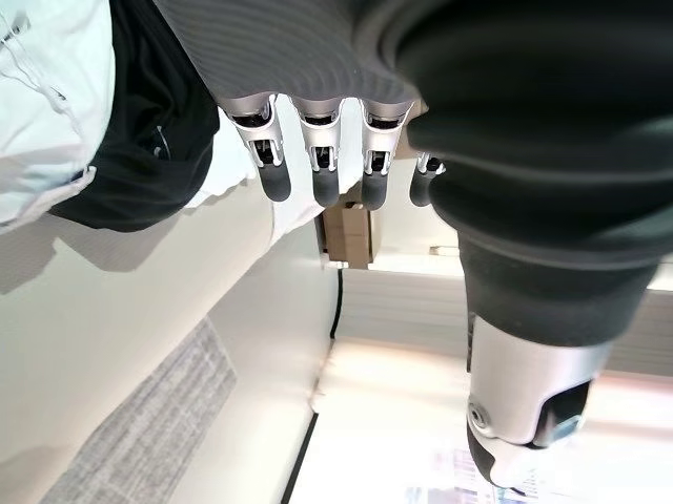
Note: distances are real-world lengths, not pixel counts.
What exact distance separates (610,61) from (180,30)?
79 millimetres

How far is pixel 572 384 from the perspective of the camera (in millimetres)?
79

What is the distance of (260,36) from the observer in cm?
6.8

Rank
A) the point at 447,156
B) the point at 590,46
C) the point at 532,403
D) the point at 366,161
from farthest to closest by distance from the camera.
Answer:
the point at 366,161 > the point at 532,403 > the point at 447,156 > the point at 590,46

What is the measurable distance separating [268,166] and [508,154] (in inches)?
5.08

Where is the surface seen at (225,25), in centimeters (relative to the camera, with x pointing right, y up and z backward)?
(-2.4, 5.0, -6.7)

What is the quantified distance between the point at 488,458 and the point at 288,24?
0.131 meters

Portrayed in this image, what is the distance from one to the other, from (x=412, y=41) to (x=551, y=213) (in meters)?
0.035

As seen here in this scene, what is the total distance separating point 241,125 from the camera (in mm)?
128

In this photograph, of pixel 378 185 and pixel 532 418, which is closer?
pixel 532 418

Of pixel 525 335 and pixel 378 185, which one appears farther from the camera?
pixel 378 185

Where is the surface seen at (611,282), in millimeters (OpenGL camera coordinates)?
(48, -3, -59)

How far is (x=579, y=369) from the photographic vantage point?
0.242ft

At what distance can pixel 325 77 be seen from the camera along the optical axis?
77 millimetres

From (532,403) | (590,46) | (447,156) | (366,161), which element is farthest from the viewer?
(366,161)

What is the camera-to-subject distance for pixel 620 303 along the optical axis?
0.061 meters

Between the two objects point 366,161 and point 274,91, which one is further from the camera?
point 366,161

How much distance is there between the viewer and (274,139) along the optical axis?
145mm

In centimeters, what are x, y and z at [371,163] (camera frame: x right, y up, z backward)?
(1.4, 5.3, -16.2)

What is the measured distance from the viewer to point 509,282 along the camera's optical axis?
0.219 ft

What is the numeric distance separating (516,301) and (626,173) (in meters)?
0.031

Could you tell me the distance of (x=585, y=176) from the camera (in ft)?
0.149

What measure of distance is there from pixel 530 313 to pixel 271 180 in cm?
13.5
